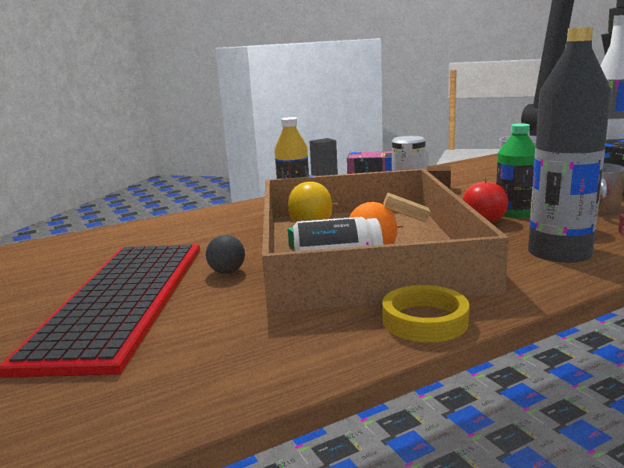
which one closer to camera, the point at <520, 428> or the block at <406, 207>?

the block at <406, 207>

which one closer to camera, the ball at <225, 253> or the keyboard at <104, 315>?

the keyboard

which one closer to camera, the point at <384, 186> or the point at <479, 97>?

the point at <384, 186>

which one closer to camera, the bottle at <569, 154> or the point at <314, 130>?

the bottle at <569, 154>

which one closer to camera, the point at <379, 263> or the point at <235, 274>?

the point at <379, 263>

